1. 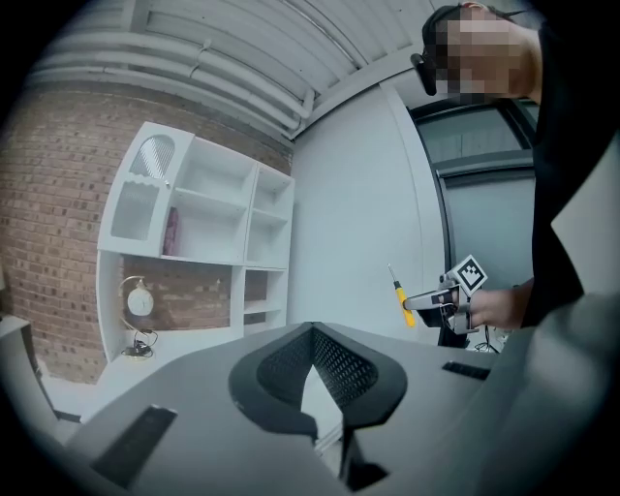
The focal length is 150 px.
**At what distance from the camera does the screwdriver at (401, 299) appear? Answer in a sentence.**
It's 0.303m away.

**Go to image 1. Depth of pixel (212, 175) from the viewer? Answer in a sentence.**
It's 0.850m away.

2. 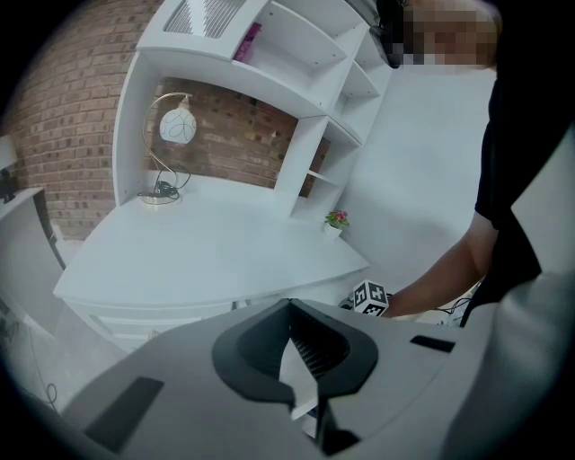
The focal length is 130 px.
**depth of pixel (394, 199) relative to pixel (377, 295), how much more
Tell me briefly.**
0.376m, approximately.

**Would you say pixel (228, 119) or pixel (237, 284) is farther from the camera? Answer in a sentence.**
It would be pixel (228, 119).

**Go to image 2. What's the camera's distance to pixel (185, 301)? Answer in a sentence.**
Pixel (185, 301) sits about 0.197m away.

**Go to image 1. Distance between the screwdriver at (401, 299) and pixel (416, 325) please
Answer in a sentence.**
That's roughly 0.439m.

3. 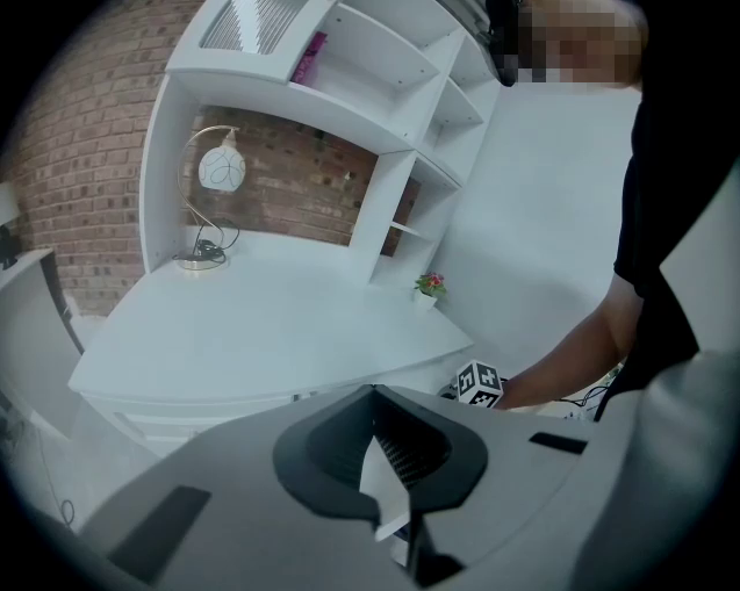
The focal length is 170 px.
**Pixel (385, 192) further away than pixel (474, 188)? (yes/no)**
No

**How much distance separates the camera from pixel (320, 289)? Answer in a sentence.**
I'd say 0.545m.

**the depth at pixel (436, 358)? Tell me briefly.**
0.449m or so.

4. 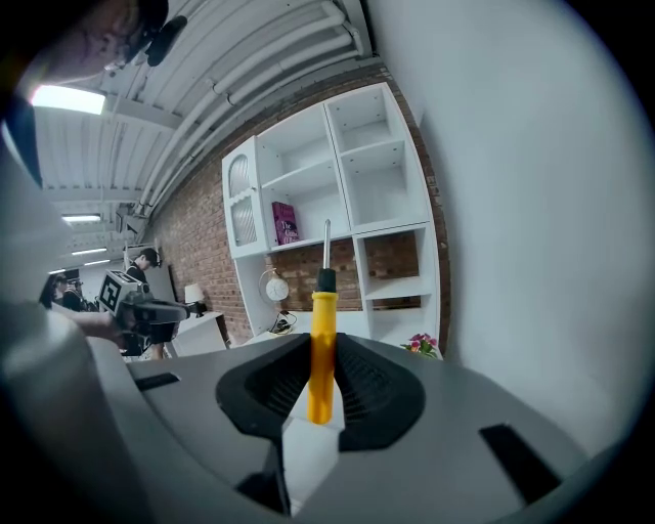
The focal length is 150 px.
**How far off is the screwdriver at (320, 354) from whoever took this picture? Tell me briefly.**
Around 0.099m.

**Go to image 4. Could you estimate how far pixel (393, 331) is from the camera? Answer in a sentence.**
The camera is 0.703m from pixel (393, 331).

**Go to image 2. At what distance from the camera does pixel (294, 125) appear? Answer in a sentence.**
Its depth is about 0.709m.

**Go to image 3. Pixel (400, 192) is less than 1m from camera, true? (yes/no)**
Yes

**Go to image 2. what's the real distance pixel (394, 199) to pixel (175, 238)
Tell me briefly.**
Somewhere around 1.001m.

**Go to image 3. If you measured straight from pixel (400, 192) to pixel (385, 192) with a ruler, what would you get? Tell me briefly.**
Approximately 0.082m.

